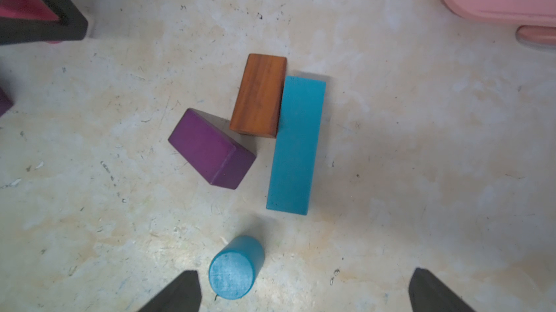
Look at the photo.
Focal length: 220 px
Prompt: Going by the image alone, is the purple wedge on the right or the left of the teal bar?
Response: left

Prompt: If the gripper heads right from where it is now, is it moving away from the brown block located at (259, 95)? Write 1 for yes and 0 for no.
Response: 1

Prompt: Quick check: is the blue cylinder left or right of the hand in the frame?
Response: left

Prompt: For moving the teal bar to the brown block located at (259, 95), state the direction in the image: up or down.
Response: up

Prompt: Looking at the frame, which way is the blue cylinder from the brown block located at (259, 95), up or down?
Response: down

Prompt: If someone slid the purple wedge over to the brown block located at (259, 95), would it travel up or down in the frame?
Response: up

